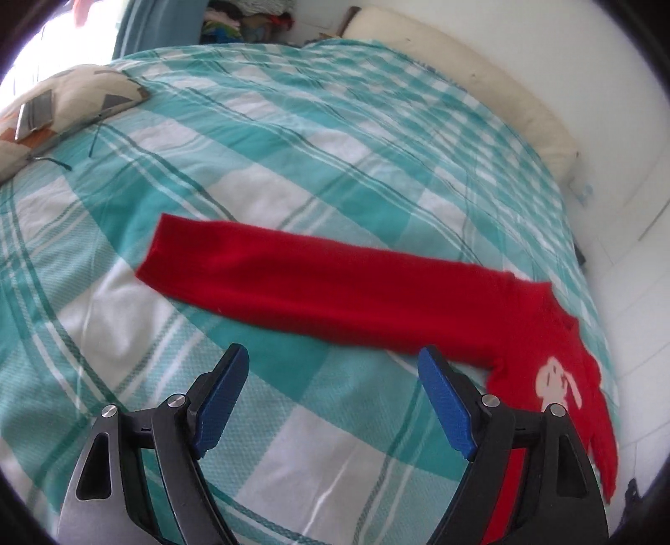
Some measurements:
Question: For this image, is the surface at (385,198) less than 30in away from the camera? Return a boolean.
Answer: True

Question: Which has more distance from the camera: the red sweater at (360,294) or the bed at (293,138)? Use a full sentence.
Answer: Between the bed at (293,138) and the red sweater at (360,294), the object deeper in the scene is the bed.

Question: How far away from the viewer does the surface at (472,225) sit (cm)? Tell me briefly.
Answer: From the lens, the surface at (472,225) is about 35.8cm away.

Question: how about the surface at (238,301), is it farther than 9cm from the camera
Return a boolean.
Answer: True

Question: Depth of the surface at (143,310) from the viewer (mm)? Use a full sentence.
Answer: In camera coordinates, the surface at (143,310) has a depth of 138mm.

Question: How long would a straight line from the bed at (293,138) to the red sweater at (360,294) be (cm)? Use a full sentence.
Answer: The segment joining the bed at (293,138) and the red sweater at (360,294) has a length of 23.5cm.

